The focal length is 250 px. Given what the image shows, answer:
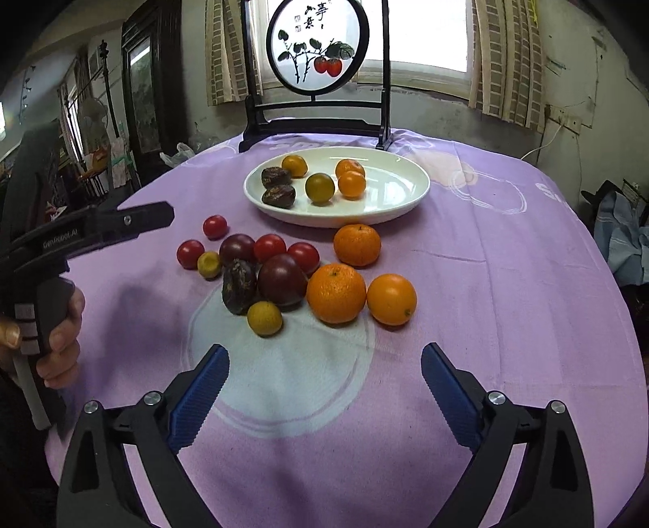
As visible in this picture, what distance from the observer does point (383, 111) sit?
434 mm

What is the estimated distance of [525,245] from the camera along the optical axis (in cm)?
24.3

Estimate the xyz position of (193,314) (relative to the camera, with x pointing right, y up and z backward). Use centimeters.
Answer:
(-11.9, -3.4, -20.1)

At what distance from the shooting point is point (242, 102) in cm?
110.4

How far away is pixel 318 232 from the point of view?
0.898 ft

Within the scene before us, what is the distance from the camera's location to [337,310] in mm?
174

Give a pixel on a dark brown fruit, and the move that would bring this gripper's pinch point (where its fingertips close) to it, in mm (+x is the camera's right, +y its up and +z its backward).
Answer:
(238, 286), offset (-68, 28, -56)

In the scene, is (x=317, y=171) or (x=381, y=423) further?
(x=317, y=171)

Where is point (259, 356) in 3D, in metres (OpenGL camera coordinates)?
(-0.048, -0.059, -0.172)

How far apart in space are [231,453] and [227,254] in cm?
16.8

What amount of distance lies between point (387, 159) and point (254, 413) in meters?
0.398

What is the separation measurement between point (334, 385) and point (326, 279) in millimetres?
74

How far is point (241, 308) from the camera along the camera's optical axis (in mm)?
191

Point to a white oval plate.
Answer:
(397, 198)

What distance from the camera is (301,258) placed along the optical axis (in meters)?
0.214

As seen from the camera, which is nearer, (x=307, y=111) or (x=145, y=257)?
(x=145, y=257)

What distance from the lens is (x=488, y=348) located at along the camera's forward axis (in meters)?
0.162

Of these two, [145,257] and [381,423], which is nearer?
[381,423]

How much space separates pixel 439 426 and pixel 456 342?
0.225 ft
